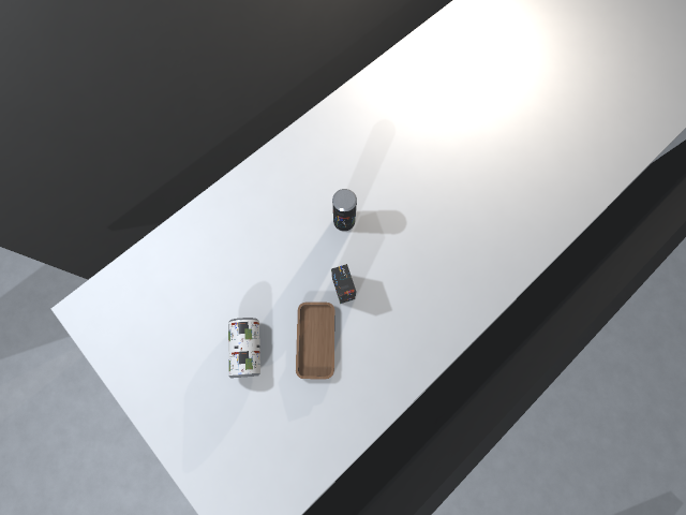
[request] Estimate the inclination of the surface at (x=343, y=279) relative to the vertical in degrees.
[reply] 90°
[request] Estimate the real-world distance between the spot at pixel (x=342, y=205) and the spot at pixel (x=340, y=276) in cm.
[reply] 15.1 cm
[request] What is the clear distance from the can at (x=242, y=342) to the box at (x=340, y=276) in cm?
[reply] 18.4 cm
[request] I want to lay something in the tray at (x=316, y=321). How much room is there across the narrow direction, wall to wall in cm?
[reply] 7.3 cm
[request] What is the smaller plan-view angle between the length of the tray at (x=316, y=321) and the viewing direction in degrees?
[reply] 0°
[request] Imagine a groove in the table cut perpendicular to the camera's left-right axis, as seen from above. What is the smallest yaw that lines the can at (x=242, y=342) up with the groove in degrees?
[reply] 5°
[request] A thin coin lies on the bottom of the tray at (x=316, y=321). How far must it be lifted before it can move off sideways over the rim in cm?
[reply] 1.5 cm
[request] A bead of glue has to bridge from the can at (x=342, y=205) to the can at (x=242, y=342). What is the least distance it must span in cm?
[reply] 28.4 cm
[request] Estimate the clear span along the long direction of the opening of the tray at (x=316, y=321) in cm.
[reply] 15.6 cm
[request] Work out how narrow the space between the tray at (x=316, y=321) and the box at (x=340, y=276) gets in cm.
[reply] 1.7 cm
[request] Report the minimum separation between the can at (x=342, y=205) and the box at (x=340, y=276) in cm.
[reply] 10.6 cm
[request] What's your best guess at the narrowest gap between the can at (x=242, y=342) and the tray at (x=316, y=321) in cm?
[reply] 7.5 cm
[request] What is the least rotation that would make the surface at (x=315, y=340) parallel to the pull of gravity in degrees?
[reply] 90°
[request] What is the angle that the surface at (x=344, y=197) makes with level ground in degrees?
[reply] 0°
